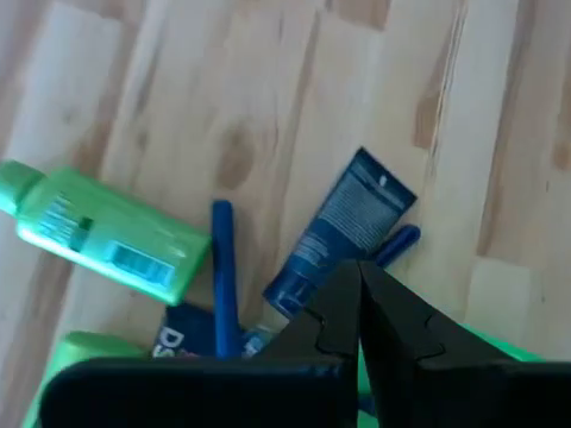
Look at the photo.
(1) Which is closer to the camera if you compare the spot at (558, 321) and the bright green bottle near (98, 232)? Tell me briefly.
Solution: Looks like the bright green bottle near (98, 232).
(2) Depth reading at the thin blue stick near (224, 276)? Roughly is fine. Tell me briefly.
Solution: It's 20 centimetres away.
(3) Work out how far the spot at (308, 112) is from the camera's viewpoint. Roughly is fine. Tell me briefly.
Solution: The depth is 22 centimetres.
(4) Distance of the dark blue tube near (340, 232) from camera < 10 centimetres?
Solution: No.
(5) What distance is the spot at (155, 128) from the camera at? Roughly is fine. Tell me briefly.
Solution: About 21 centimetres.
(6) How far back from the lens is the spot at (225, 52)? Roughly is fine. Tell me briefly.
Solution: About 22 centimetres from the camera.
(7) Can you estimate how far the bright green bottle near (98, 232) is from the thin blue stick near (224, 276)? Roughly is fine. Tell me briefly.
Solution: I get 6 centimetres.
